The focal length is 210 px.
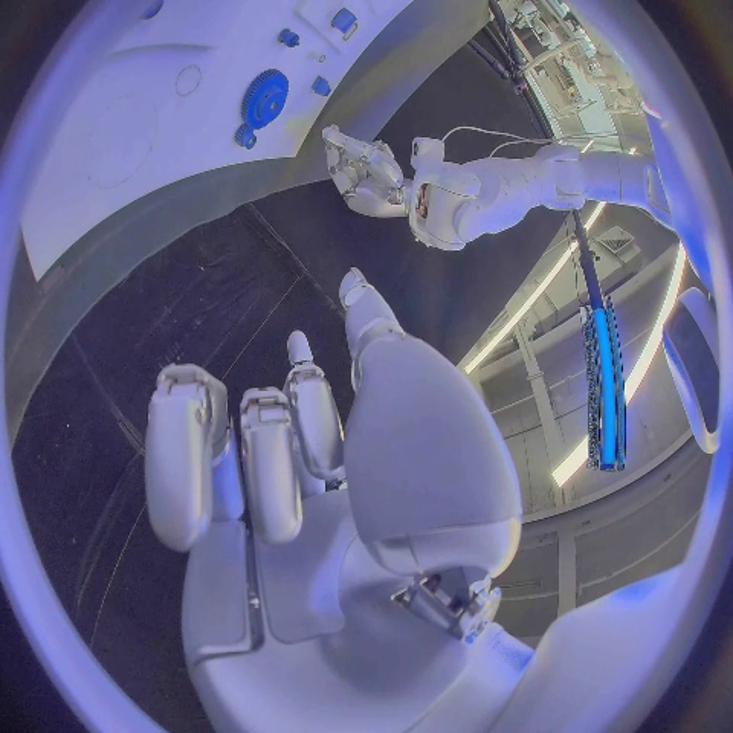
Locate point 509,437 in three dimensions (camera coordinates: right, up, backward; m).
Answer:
(2.118, -0.804, -2.393)

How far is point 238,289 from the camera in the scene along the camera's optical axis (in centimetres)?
63.0

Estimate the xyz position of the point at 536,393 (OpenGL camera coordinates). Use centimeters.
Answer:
(203.1, -24.7, -183.5)

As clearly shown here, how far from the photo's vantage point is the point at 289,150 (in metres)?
0.237

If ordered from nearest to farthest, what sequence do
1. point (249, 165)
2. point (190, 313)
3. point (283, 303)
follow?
point (249, 165) < point (190, 313) < point (283, 303)

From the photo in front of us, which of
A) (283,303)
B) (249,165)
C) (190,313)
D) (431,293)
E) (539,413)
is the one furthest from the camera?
(539,413)

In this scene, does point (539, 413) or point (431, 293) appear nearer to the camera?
point (431, 293)

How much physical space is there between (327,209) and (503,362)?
115.07 inches

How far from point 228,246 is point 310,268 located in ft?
1.189

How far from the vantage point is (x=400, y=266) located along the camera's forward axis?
0.911 metres

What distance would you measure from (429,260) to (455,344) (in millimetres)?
430

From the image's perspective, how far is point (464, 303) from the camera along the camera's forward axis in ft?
3.313

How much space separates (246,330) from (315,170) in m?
0.452

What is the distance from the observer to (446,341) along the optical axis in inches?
43.35

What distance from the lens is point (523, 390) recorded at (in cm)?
232.5

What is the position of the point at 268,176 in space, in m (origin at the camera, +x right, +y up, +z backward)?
(-0.138, 0.231, -0.246)

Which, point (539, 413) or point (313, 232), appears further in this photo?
point (539, 413)

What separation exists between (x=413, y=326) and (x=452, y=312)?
23.0 cm

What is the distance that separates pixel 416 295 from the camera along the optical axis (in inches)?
38.52

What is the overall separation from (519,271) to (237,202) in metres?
1.357

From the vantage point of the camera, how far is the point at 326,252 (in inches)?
33.60

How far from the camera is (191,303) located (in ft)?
1.669

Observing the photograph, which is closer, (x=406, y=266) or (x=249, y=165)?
(x=249, y=165)
